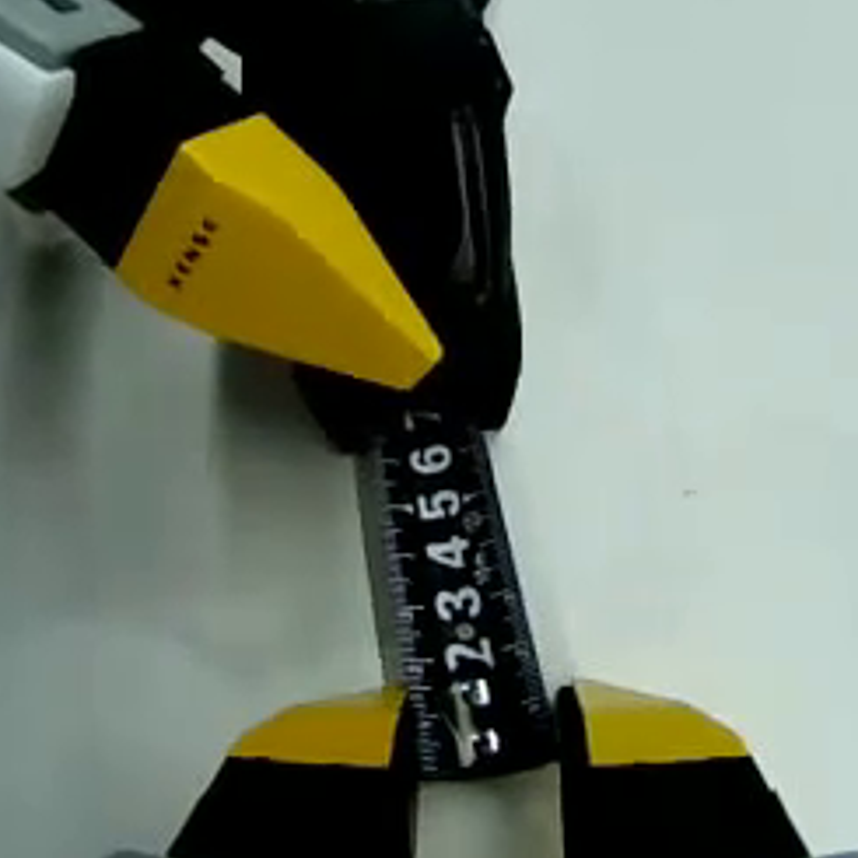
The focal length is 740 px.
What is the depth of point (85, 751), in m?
0.116
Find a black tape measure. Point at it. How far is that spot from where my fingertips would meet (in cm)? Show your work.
Where the fingertips would meet: pixel (488, 683), depth: about 12.5 cm
Black tape measure: pixel (443, 558), depth: about 12.7 cm
Forward = object depth - fingertip depth = 12.7 - 12.5 = 0.2 cm
Right of the fingertips: about -0.8 cm
Down from the fingertips: about -2.4 cm
Distance = sqrt(forward^2 + right^2 + down^2) = sqrt(0.2^2 + (-0.8)^2 + (-2.4)^2) = 2.5 cm
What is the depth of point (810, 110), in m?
0.229
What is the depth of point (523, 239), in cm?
19.3
